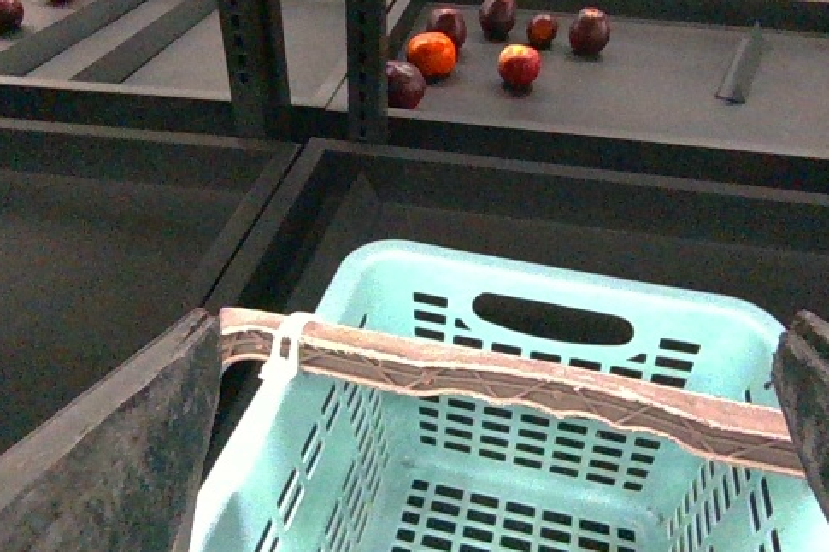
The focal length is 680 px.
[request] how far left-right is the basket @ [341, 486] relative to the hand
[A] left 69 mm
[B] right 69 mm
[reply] A
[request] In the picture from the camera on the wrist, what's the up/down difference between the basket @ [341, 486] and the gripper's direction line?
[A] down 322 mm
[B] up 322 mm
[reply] A
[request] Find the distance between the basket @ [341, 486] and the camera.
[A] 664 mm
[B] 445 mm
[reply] B
